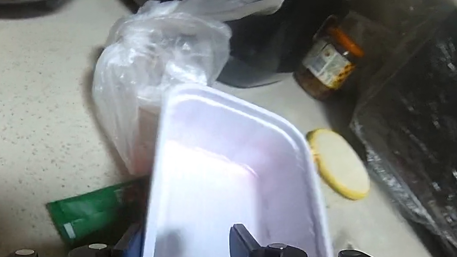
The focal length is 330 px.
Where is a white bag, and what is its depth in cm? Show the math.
Position in the image: (158, 48)
Endpoints: (125, 18), (210, 84)
Size in the image = sqrt((210 - 125)**2 + (84 - 18)**2) = 108 px
Physical size ~ 9.7 cm
Depth = focal length * physical size / size in the image = 330 * 9.7 / 108 = 29.6 cm
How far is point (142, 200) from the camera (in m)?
0.217
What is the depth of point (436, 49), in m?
0.326
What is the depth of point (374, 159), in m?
0.424
